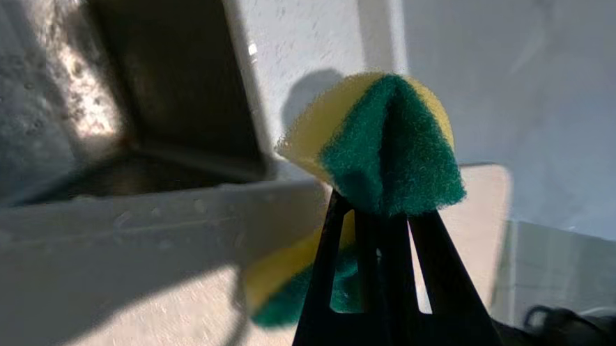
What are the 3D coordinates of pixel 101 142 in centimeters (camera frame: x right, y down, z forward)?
(-23.7, -3.5, 54.0)

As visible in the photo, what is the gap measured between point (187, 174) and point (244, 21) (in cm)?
17.0

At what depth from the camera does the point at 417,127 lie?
0.345 feet

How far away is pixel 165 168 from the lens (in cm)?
50.6

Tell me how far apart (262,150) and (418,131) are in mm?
337

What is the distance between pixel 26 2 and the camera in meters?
0.477

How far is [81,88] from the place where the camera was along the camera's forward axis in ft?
1.704

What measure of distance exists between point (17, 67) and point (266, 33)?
25.7cm

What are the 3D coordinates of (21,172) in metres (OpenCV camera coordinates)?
(-0.293, 0.000, 0.483)

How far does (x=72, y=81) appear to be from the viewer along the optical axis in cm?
51.3

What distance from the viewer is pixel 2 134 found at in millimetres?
470

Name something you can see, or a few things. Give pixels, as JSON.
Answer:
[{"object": "sponge", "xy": [388, 145]}]

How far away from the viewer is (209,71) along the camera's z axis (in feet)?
1.429

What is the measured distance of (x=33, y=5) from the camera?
0.481 m

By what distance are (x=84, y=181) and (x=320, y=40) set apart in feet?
0.981
